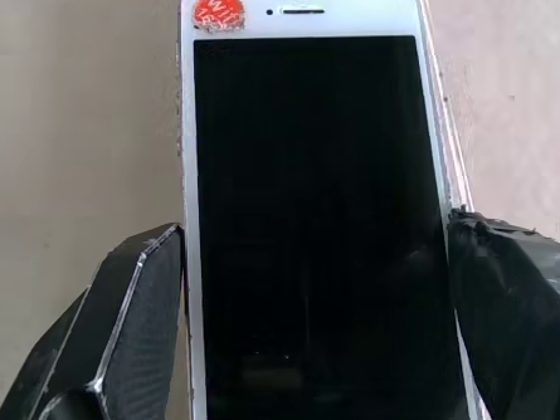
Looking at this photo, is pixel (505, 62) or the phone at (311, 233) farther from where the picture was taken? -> pixel (505, 62)
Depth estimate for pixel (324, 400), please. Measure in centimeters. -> about 9.1 centimeters
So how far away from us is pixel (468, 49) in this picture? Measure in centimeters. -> about 13.1 centimeters
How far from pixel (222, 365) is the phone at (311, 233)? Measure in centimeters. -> about 3.0 centimeters
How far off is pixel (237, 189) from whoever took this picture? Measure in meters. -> about 0.100 meters
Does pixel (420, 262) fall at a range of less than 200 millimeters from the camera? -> yes
